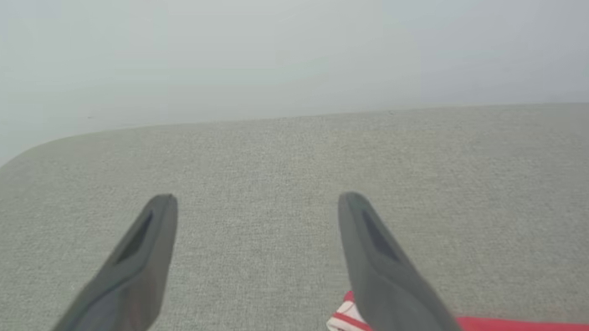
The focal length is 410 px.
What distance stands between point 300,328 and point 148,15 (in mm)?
532

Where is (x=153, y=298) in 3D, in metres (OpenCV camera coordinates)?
(-0.030, 0.029, 0.085)

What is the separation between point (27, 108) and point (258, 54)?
0.43 metres

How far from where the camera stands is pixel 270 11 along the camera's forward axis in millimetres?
601

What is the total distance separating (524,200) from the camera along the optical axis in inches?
12.75

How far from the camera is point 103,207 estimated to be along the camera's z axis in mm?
358

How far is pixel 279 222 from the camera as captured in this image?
1.058 feet

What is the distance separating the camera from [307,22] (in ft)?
2.00

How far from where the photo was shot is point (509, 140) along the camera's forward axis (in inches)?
15.75

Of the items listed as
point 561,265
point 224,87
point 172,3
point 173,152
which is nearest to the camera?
point 561,265

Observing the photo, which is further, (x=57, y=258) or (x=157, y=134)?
(x=157, y=134)

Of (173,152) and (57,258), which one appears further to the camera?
(173,152)

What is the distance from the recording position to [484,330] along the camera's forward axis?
0.23 metres

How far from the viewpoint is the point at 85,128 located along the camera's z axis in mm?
717

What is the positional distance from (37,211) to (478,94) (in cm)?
63.8

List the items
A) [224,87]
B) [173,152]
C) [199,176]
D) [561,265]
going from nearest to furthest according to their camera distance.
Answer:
[561,265] < [199,176] < [173,152] < [224,87]

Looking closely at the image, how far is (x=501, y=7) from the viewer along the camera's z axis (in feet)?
1.97

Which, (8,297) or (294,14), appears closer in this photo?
(8,297)

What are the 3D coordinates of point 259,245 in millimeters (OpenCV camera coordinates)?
(-26, 60, 304)

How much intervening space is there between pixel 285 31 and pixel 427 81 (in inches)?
9.33

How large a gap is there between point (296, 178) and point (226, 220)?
7.8cm

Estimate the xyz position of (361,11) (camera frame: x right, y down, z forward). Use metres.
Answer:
(0.096, -0.224, 0.601)

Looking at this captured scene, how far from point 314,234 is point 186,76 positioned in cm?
44.2
